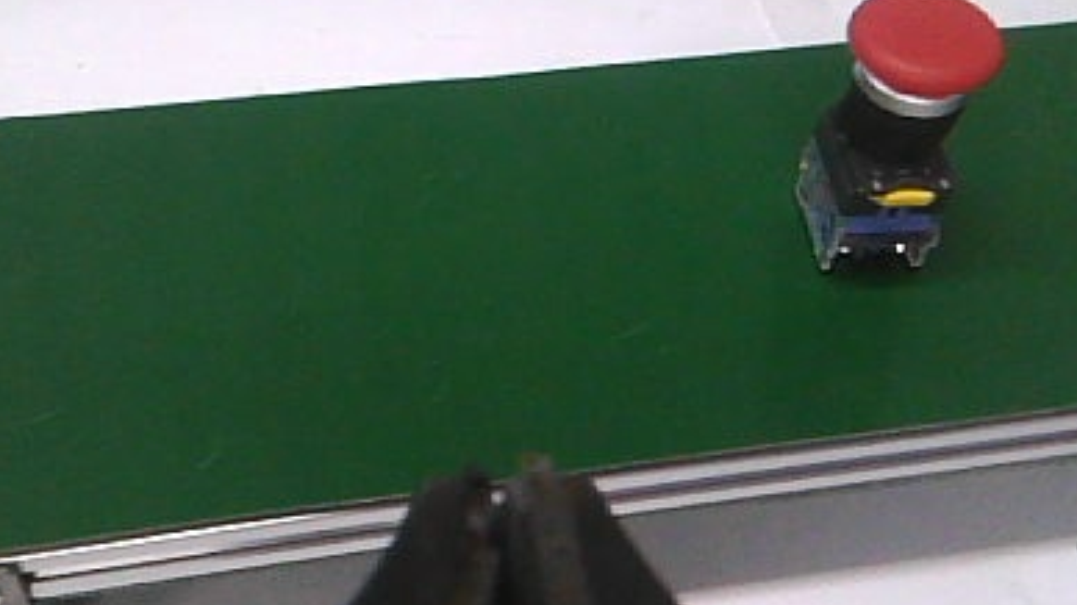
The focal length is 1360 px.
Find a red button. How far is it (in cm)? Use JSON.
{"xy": [922, 40], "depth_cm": 33.0}
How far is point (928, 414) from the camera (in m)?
0.346
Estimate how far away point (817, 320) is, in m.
0.366
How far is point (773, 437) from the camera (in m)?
0.340
